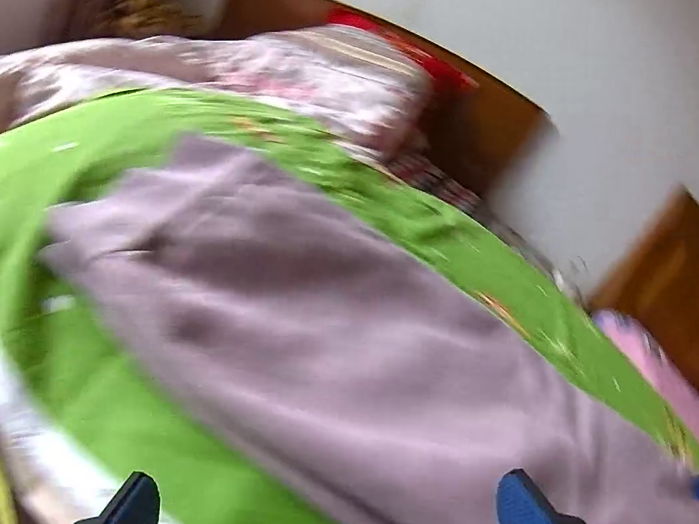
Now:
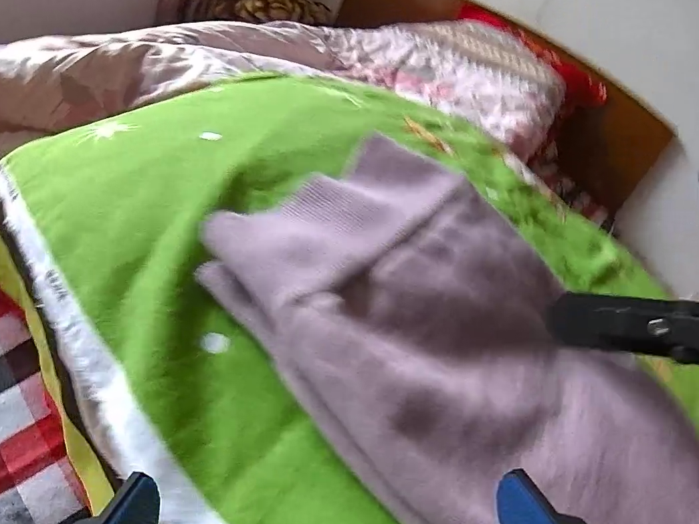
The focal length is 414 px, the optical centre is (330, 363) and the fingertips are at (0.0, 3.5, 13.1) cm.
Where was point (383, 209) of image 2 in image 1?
[183, 185]
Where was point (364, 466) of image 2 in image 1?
[163, 375]
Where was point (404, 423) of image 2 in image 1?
[196, 341]
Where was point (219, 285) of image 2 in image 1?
[57, 259]
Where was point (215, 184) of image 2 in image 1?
[62, 184]
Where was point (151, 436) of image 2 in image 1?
[10, 371]
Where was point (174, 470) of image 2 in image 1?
[27, 395]
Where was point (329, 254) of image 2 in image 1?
[137, 223]
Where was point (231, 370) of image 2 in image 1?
[68, 322]
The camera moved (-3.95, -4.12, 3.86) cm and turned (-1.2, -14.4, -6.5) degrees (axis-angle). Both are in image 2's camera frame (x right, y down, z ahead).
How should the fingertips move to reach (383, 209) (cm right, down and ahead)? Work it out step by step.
Same point in image 1: (183, 185)
Lens distortion: too large to triangulate
Depth: about 18.8 cm
Right of the camera: about 2.6 cm
Down from the camera: about -7.4 cm
From the fingertips = (right, down, depth) - fingertips = (2.6, -7.4, 18.8) - (0.0, 3.5, 13.1) = (2.6, -10.9, 5.7) cm
Between the fingers? no
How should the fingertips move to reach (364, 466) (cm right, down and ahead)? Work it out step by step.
Same point in image 1: (163, 375)
Lens distortion: small
With the camera's turn undone = (163, 375) rotated by (1.2, 14.4, 6.5) degrees = (275, 354)
Disparity in y = 354 - 466 = -112 px
Pixels from centre = 354 - 363 = -9 px
Depth = (focal length * move down - pixels from centre * move ahead) / disparity = (414 * (-4.12) - (-9) * 3.86) / (-112) = (-1705.68 - (-34.74)) / (-112) = -1670.94 / (-112) = 14.9 cm
Right of the camera = (x - centre x) * depth / focal length = (364 - 330) * 14.9 / 414 = 1.2 cm
Down from the camera = (y - centre y) * depth / focal length = (466 - 363) * 14.9 / 414 = 3.7 cm
From the fingertips = (right, down, depth) - fingertips = (1.2, 3.7, 14.9) - (0.0, 3.5, 13.1) = (1.2, 0.2, 1.8) cm
Between the fingers? no
